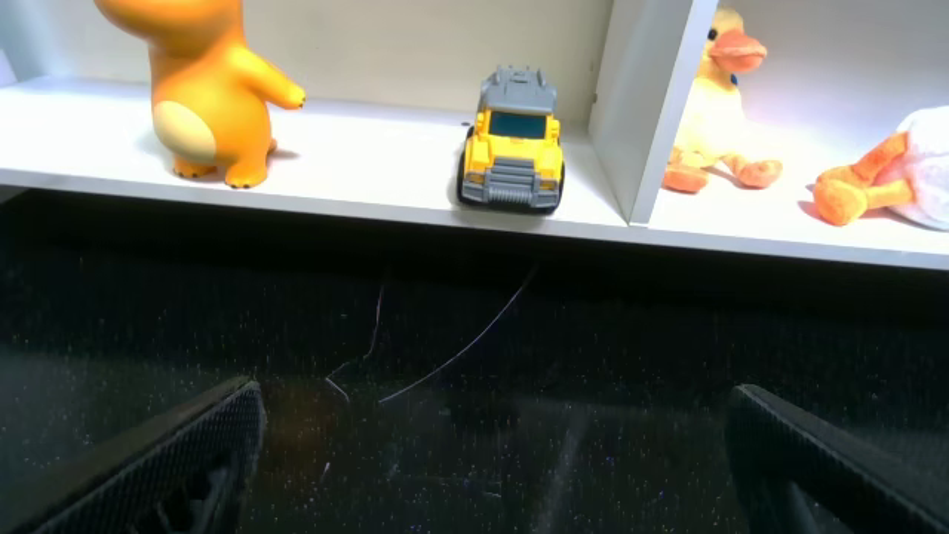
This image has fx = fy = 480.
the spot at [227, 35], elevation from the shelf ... 3.3 inches.
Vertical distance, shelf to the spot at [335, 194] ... 0.0 inches.
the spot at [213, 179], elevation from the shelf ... 0.0 inches.
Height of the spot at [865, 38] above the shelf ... 3.6 inches.
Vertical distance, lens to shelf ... 5.7 inches.
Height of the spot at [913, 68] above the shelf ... 2.9 inches.
